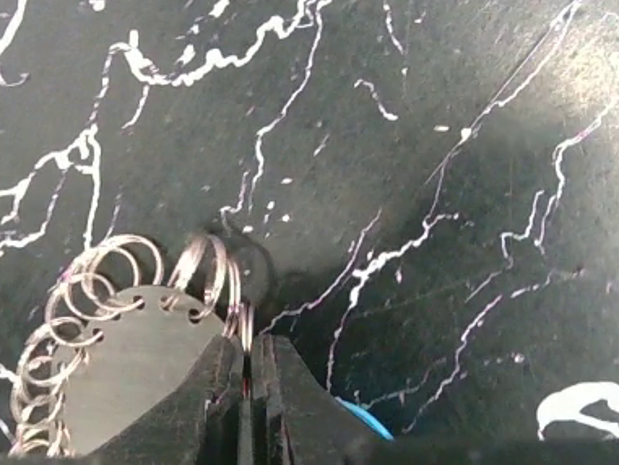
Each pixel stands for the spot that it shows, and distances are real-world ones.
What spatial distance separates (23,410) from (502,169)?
0.16m

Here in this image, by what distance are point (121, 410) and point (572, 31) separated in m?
0.15

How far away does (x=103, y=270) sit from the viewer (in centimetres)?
18.5

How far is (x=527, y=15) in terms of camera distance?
141 mm

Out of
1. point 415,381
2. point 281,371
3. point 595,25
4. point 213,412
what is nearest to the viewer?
point 213,412

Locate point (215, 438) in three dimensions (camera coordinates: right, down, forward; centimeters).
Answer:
(-1.3, 2.9, 8.7)

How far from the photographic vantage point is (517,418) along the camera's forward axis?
0.493ft

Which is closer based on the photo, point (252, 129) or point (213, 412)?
point (213, 412)

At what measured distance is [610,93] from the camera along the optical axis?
137 mm

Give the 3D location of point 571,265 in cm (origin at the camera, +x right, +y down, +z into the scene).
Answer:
(5.7, 0.7, 14.3)

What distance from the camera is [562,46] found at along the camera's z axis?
5.49 inches

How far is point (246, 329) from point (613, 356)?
88 mm

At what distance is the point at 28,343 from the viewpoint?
19.9 centimetres

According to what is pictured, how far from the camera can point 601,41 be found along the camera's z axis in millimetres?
137

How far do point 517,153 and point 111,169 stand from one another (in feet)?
0.36

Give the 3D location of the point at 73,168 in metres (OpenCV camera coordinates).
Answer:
(-0.070, -0.019, 0.185)

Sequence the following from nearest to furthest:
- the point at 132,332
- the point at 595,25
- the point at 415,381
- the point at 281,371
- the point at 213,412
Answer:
the point at 213,412 < the point at 281,371 < the point at 595,25 < the point at 415,381 < the point at 132,332

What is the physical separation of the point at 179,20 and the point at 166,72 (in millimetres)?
14

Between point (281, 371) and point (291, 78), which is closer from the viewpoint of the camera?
point (281, 371)

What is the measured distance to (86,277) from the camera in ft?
0.61

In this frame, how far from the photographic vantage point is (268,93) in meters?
0.16

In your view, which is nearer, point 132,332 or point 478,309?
point 478,309

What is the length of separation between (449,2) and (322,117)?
1.50 inches
